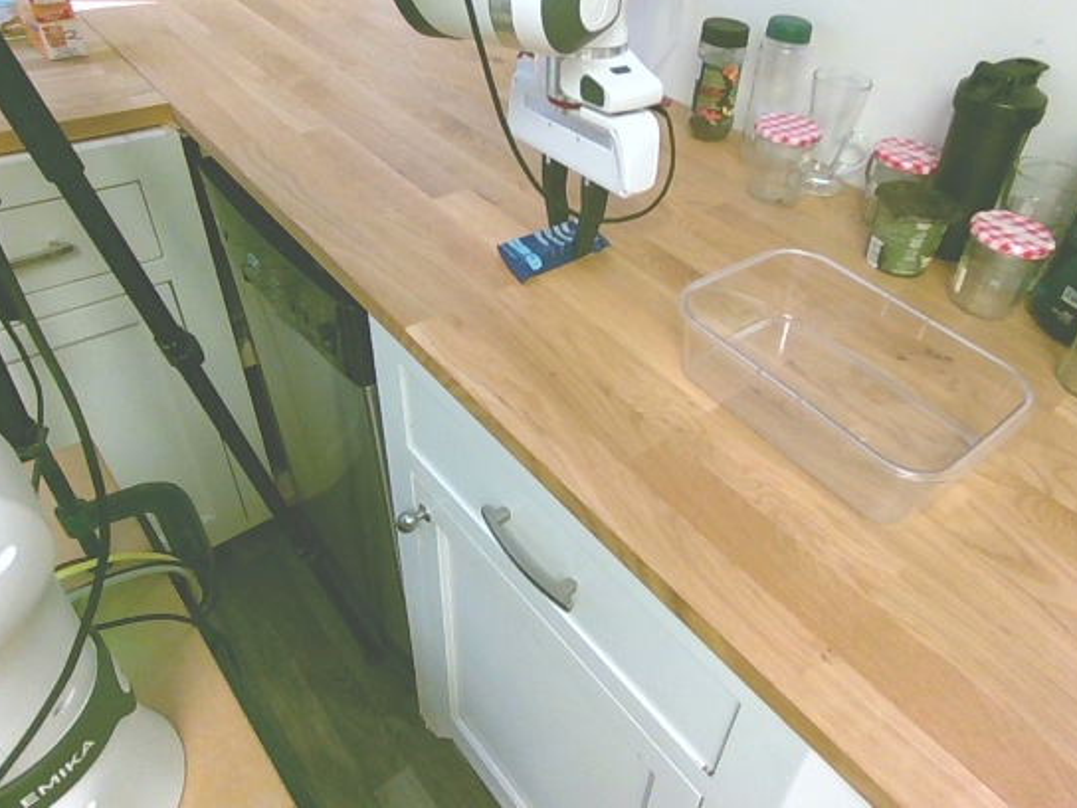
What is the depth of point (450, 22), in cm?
62.1
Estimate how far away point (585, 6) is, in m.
0.59
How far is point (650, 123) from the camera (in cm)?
70.2
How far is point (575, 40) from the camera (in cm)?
60.6
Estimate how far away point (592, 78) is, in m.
0.68
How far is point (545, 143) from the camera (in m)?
0.79
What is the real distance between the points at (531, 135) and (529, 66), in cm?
6.9
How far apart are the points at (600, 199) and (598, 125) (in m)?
0.09
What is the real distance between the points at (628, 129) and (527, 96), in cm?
15.8
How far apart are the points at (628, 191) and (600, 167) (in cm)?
4.0
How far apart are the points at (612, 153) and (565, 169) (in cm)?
11.3
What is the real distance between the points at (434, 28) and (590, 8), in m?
0.14
